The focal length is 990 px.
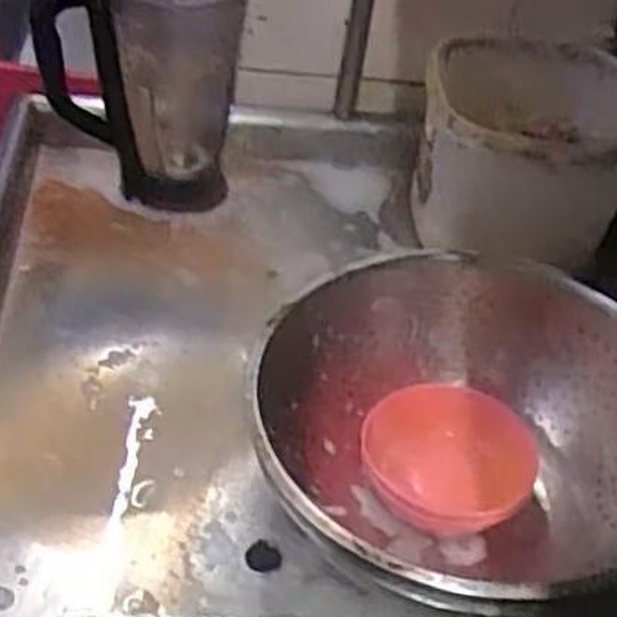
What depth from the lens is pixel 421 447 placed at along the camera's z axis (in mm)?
835

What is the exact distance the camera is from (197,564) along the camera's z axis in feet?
2.479

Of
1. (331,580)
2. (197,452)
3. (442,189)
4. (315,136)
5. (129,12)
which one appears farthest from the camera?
(315,136)

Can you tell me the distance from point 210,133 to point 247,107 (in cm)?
10.2

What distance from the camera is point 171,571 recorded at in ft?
2.458

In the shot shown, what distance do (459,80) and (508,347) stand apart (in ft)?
1.268

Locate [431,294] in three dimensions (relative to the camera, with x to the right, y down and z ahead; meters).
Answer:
(0.105, -0.012, 0.852)

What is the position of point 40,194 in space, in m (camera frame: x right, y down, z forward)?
(-0.286, -0.122, 1.060)

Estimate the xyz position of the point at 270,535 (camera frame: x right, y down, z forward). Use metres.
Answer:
(-0.030, 0.181, 0.784)

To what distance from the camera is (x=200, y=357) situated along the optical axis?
0.916m

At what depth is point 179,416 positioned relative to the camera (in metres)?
0.858

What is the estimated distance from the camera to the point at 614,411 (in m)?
0.807

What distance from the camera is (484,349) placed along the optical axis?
860mm

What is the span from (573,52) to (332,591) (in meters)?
0.667

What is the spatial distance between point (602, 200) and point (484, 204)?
114 millimetres

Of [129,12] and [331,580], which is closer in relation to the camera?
[331,580]

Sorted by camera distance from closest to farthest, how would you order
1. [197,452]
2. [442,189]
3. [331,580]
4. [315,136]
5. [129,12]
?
1. [331,580]
2. [197,452]
3. [129,12]
4. [442,189]
5. [315,136]

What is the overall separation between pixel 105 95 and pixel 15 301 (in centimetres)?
22.9

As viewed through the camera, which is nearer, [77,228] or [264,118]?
[77,228]

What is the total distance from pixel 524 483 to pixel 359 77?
0.548 m

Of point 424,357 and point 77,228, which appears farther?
point 77,228

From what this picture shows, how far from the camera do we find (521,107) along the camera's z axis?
3.639ft

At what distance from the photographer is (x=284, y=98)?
3.815 ft
